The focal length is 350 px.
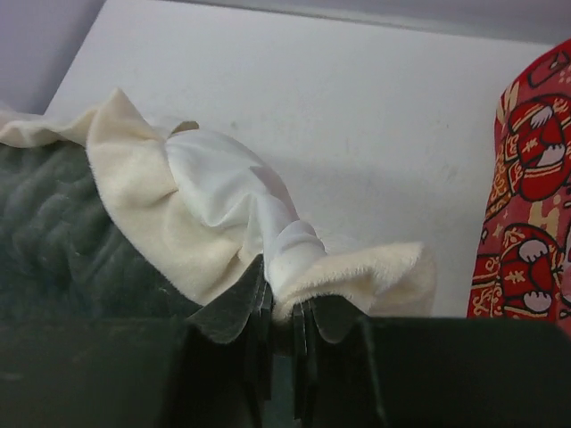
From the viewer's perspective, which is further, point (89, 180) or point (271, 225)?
point (89, 180)

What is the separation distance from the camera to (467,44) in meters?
0.579

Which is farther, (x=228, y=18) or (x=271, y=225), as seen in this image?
(x=228, y=18)

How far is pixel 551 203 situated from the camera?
36.9 cm

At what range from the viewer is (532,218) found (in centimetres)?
38.7

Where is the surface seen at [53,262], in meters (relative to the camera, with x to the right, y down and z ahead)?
(-0.139, 0.030, 0.211)

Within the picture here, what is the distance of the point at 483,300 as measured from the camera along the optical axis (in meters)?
0.437

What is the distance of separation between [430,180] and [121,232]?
0.467 meters

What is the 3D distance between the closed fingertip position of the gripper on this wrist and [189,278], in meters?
0.053

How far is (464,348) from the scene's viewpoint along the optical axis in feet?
0.102

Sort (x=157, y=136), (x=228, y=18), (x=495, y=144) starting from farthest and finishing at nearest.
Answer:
(x=228, y=18) → (x=495, y=144) → (x=157, y=136)

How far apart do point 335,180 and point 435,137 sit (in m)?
0.170

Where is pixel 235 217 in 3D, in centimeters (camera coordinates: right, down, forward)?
(-2.2, 0.2, 16.0)

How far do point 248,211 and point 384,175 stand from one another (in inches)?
17.04

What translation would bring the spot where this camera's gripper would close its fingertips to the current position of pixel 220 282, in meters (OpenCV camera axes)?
(-0.028, 0.016, 0.025)

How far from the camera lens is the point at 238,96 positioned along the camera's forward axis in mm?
663

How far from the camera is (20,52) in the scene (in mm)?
739

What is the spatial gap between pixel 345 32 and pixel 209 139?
0.552m

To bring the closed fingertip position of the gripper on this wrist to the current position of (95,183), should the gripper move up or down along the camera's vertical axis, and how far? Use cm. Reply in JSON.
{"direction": "up", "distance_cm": 3.6}

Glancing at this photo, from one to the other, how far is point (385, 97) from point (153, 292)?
52.1cm

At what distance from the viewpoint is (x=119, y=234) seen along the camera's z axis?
200mm

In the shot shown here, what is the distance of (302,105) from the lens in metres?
0.623

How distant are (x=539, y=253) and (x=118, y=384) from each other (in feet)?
1.457

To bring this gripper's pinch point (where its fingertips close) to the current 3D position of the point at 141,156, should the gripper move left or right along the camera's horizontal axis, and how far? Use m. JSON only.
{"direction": "left", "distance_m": 0.073}

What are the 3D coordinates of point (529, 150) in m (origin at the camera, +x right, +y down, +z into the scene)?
(0.292, -0.074, 0.412)

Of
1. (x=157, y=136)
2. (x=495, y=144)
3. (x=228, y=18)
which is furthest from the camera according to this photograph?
(x=228, y=18)
